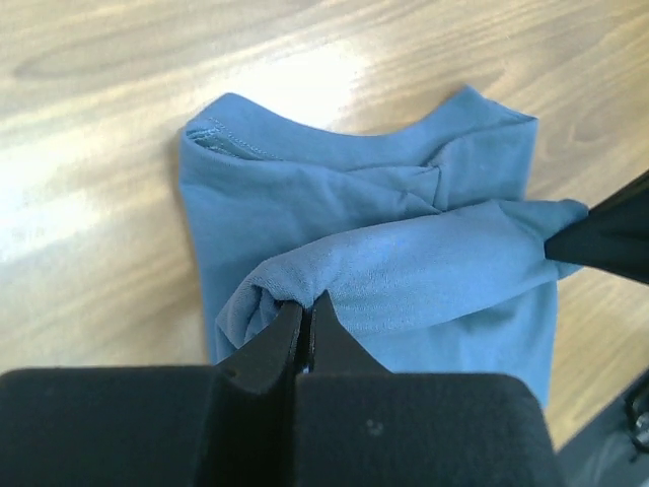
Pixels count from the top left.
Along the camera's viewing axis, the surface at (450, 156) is 246 mm out.
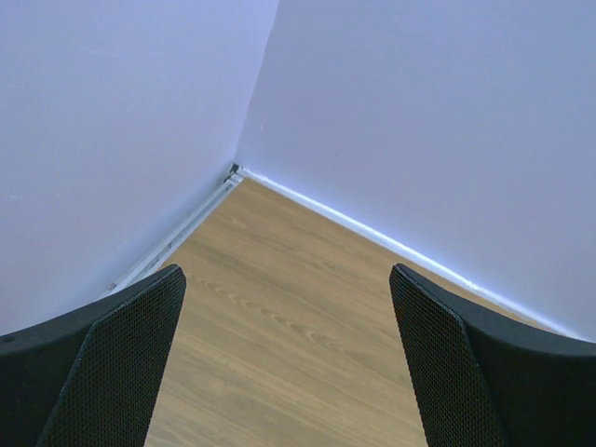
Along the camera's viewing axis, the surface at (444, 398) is 96 mm out.
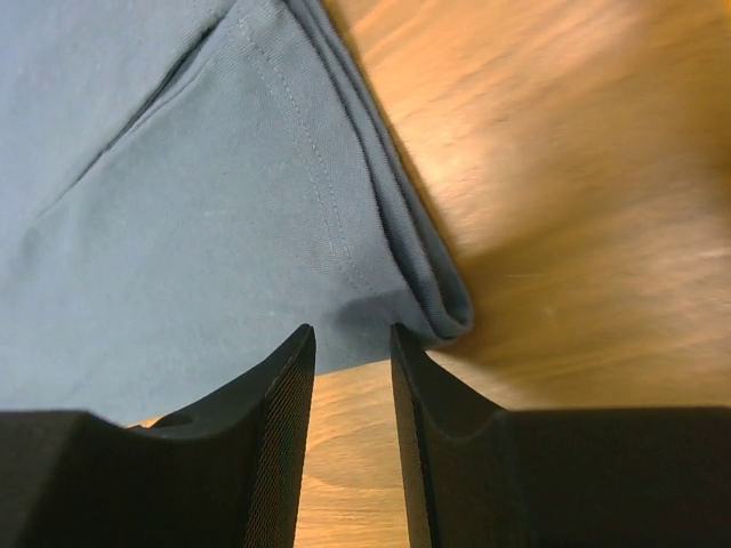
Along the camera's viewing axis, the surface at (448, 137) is 125 mm out.
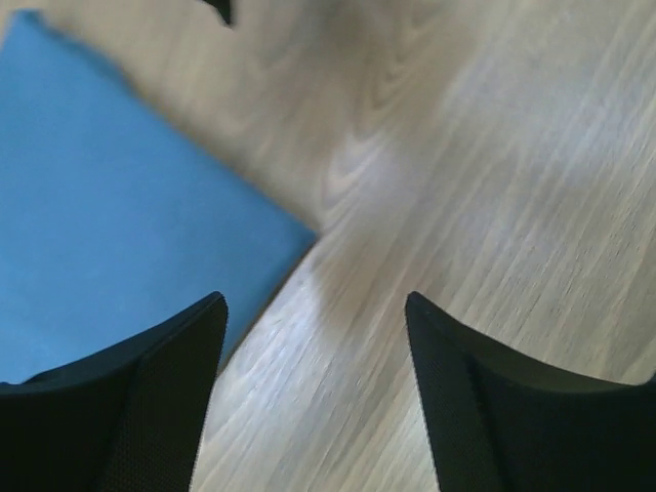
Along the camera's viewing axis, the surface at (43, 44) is 248 mm out.
